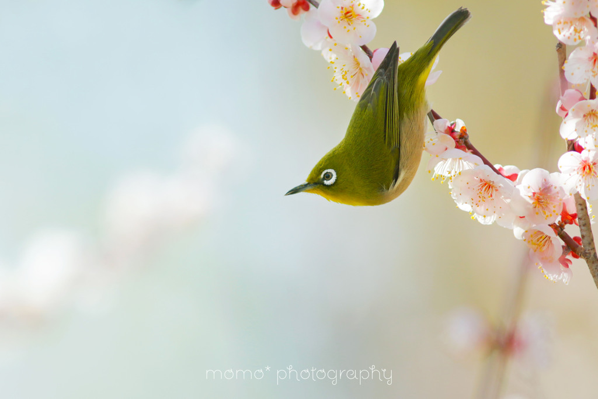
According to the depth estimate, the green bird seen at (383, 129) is 23.0 cm from the camera.
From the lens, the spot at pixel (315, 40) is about 21.3 cm away.
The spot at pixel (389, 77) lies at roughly 21.5 cm from the camera.
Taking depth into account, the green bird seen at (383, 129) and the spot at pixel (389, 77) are 2.3 cm apart.
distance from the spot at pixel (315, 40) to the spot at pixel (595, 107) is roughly 9.8 cm
